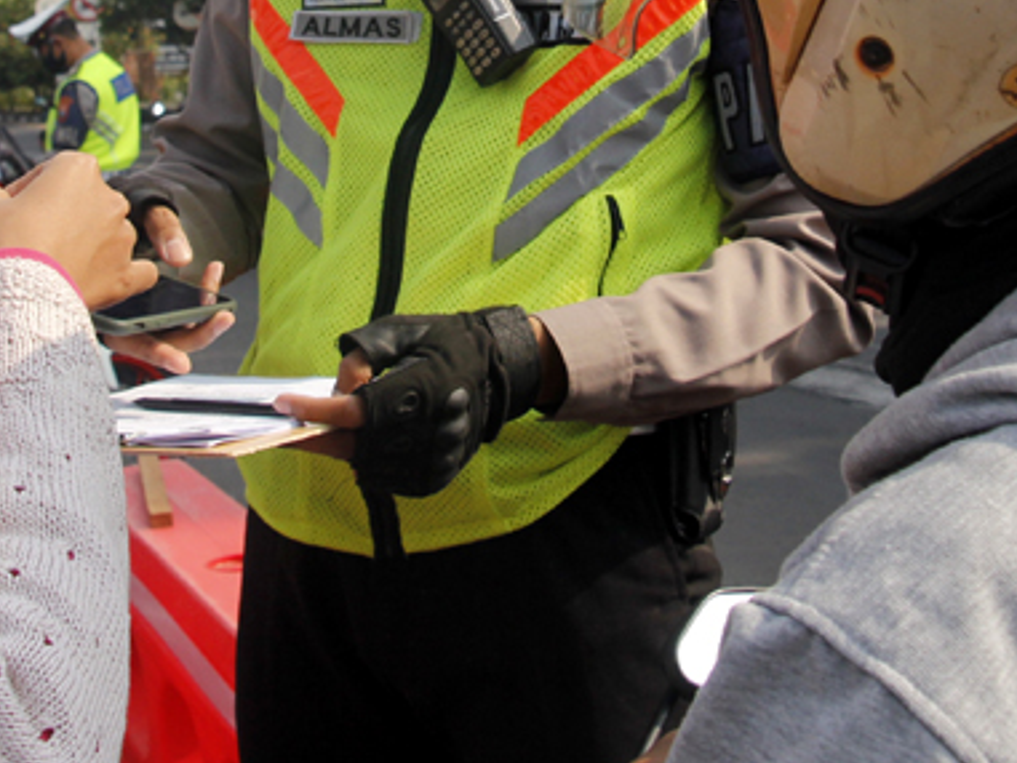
the white paper document near (206, 409) z distance from camera (cm): 121
